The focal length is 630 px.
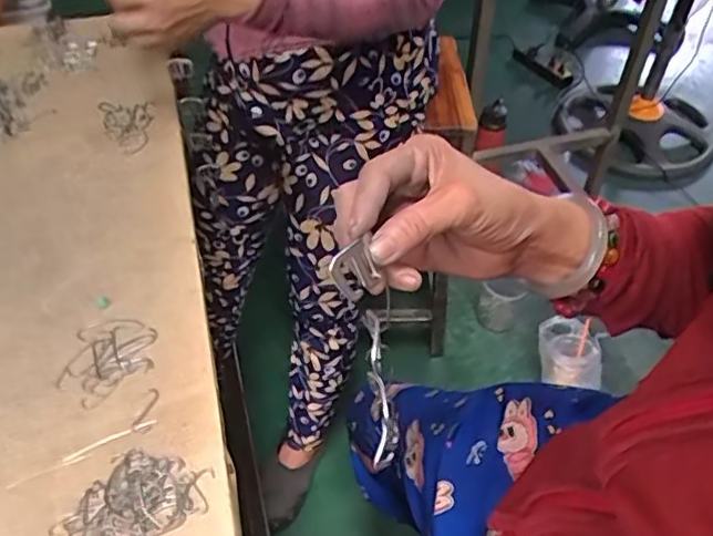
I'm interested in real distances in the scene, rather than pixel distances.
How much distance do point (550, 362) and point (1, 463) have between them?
1.154 metres

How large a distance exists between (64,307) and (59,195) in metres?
0.149

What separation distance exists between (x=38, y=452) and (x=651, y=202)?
1.983 meters

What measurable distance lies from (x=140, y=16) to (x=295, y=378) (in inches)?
28.35

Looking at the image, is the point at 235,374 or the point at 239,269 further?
the point at 235,374

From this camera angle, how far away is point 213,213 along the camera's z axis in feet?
3.398

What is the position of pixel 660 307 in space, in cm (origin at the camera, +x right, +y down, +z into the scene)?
(18.7, 2.4, 39.0)

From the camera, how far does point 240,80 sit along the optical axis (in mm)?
931

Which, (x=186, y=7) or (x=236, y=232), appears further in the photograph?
(x=236, y=232)

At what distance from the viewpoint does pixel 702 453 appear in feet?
0.762

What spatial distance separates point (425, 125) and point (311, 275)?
310mm

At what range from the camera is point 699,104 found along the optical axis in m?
2.398

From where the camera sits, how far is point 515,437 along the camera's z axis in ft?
1.703

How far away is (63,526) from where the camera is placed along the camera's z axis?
1.343 feet

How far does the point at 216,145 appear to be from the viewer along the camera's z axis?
39.43 inches

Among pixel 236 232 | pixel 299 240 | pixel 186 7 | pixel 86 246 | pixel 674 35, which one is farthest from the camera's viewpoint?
pixel 674 35

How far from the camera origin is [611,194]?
202.3 centimetres

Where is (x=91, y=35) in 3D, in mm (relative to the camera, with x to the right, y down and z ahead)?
(-385, -337, 917)

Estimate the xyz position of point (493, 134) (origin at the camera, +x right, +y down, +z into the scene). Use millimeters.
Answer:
(390, -380, 1802)

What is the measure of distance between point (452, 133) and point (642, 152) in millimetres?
1312

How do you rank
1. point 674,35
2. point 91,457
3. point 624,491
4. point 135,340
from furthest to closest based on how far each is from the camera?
point 674,35 → point 135,340 → point 91,457 → point 624,491

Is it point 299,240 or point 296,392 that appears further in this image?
point 296,392

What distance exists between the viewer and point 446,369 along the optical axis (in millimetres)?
1527
